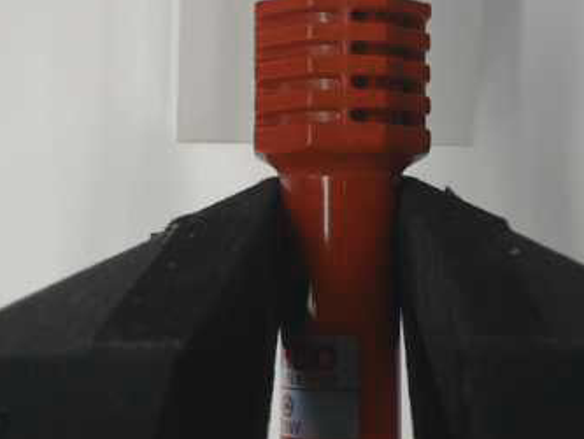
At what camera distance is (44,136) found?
0.698ft

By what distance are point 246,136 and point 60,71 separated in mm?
36

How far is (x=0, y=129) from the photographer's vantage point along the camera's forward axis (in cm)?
21.1

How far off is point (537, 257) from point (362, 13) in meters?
0.05

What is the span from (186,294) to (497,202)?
139 millimetres

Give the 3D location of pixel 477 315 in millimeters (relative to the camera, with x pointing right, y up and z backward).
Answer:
(15, -8, -93)

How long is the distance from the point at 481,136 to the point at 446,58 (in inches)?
0.87

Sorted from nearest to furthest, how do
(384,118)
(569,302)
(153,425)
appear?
(153,425), (569,302), (384,118)

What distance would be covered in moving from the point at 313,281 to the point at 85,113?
79mm

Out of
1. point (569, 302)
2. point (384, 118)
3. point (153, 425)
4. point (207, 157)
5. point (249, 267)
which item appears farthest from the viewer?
point (207, 157)

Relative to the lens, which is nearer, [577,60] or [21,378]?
[21,378]

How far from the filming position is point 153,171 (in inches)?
8.54

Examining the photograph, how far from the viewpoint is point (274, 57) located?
0.505ft

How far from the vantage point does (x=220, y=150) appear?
218 mm

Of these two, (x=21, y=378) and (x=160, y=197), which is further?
(x=160, y=197)

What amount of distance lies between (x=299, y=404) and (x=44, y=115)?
0.288 feet

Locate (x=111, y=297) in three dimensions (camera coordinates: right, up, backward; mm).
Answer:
(-16, -7, -99)

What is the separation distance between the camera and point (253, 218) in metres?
0.13

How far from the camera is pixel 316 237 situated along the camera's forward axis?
15.1 cm

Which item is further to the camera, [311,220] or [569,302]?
[311,220]

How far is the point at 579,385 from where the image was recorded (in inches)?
3.04

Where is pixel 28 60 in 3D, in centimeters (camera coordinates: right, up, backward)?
(-4.8, 2.9, -21.0)

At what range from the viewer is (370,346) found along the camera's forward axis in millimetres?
151
